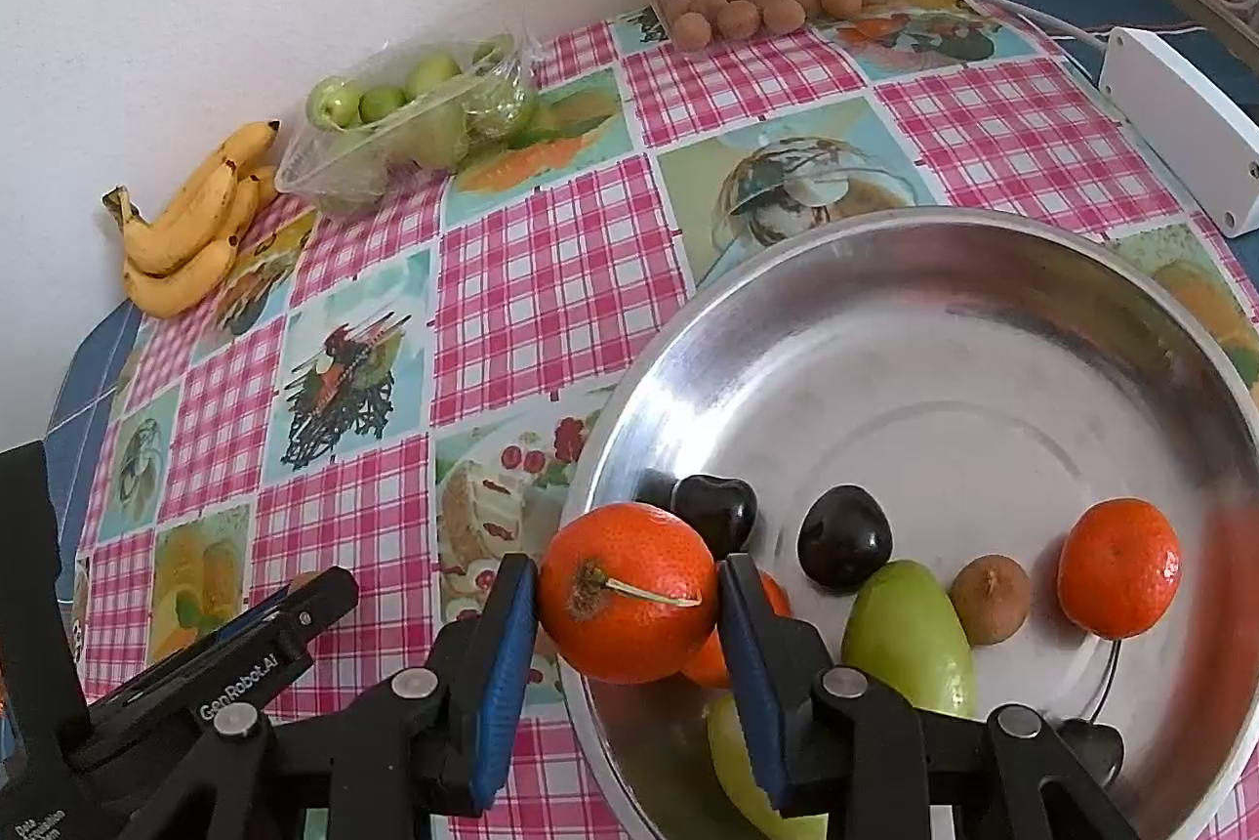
(1) If the robot picked up the bowl located at (x=984, y=369) and carried it to the orange located at (x=610, y=634), would that object end up farther from the camera or closer to it than where it started?
1. farther 2. closer
Solution: 2. closer
(2) Which is it in the photo: is the orange located at (x=610, y=634) to the left or to the right of the bowl located at (x=984, y=369)?
1. left 2. right
Solution: 1. left
(3) Quick one: the orange located at (x=610, y=634) narrower than 0.05m?
1. No 2. Yes
Solution: 2. Yes
(4) Choose up or down. In the frame, which way is the orange located at (x=610, y=634) from the bowl located at (x=984, y=369)?
1. down 2. up
Solution: 1. down
